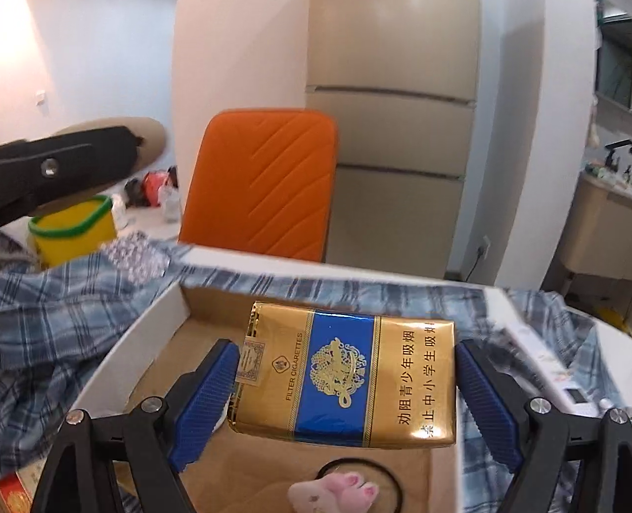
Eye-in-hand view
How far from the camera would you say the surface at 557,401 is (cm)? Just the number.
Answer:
15.3
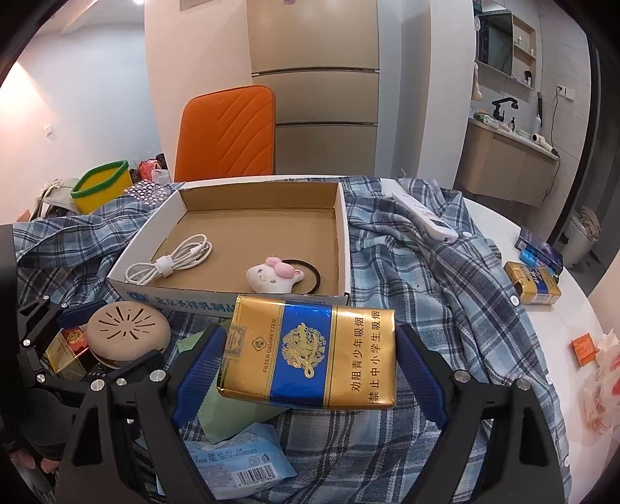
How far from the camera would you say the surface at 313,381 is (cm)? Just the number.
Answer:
9.7
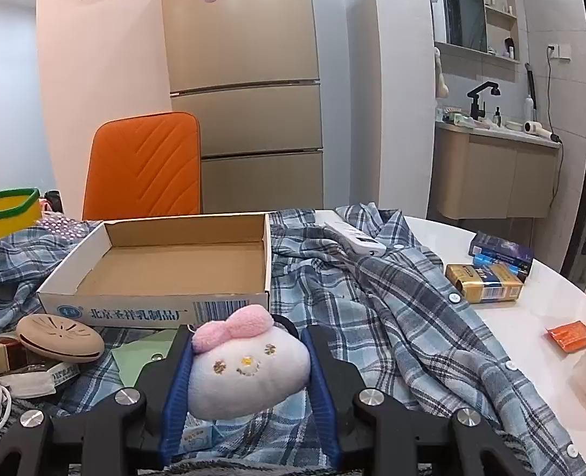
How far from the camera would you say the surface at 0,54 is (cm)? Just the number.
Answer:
178.4
